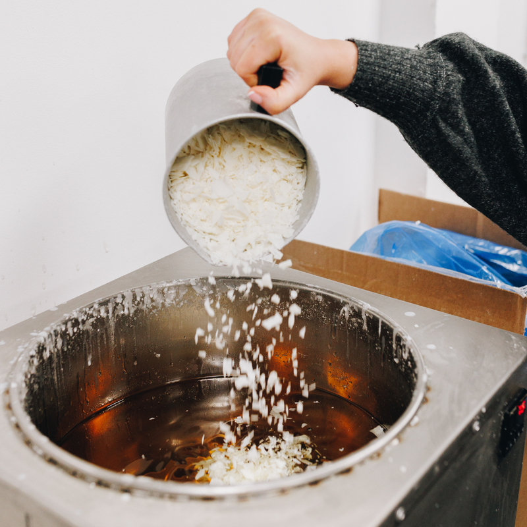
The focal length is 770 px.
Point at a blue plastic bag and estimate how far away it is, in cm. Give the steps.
Position in the image: (431, 249)
Edge pixels: (363, 234), (526, 271)
Span in the image = sqrt((526 - 363)**2 + (271 - 234)**2) = 167 px
Real span ~ 24.1 cm
Depth = focal length * real span / span in the image = 770 * 24.1 / 167 = 111.1 cm
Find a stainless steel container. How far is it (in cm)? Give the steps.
Position in the image: (168, 356)
Edge pixels: (14, 388), (419, 359)
Span in the image = sqrt((419 - 14)**2 + (388 - 359)**2) = 406 px
Real span ~ 42.2 cm
Depth = focal length * real span / span in the image = 770 * 42.2 / 406 = 80.0 cm
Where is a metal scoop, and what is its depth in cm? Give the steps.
Position in the image: (222, 106)
Edge pixels: (184, 74), (301, 228)
Span in the image = sqrt((301 - 184)**2 + (228 - 74)**2) = 193 px
Real span ~ 16.7 cm
Depth = focal length * real span / span in the image = 770 * 16.7 / 193 = 66.6 cm
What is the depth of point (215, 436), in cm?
77.3
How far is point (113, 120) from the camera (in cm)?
86.2
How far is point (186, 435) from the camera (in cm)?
77.1
